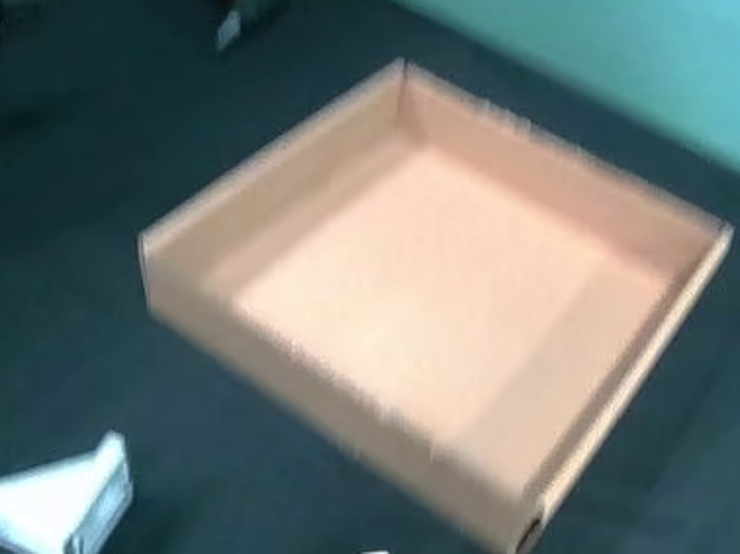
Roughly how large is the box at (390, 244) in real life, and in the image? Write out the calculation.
True size ~ 20.4 cm
Endpoints: (256, 155), (626, 402)
Size in the image = sqrt((626 - 256)**2 + (402 - 155)**2) = 445 px
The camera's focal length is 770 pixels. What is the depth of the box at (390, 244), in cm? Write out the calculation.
Depth = focal length * true size / size in the image = 770 * 20.4 / 445 = 35.3 cm
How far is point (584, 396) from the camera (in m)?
0.353
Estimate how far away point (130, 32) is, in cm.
50.1
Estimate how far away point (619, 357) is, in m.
0.370
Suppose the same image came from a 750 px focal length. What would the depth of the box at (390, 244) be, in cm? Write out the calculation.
Depth = focal length * true size / size in the image = 750 * 20.4 / 445 = 34.4 cm
